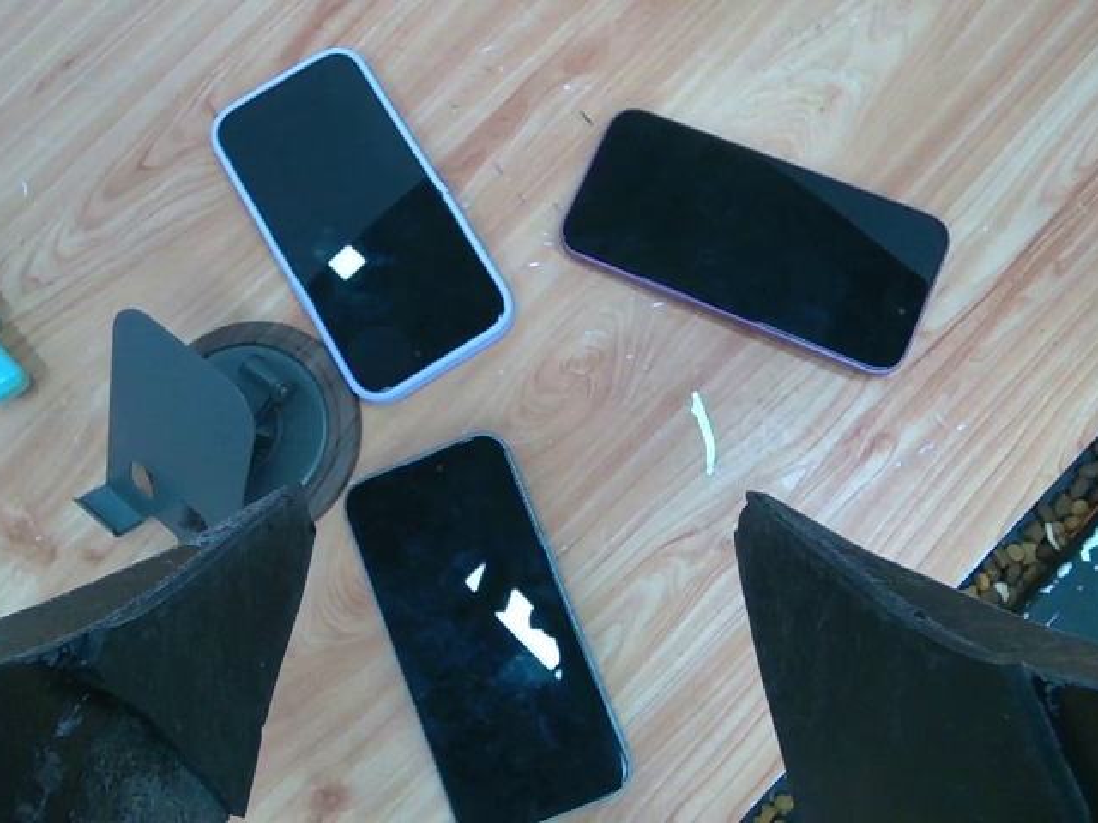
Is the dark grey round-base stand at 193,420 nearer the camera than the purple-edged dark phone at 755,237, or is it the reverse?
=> the dark grey round-base stand
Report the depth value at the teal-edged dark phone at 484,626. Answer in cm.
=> roughly 28.7 centimetres
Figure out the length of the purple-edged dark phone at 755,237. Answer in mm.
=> roughly 146 millimetres
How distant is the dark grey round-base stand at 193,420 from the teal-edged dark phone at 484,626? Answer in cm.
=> roughly 13.1 centimetres
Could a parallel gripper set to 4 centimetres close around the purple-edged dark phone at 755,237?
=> no
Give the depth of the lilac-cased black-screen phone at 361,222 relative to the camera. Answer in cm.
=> roughly 31.1 centimetres
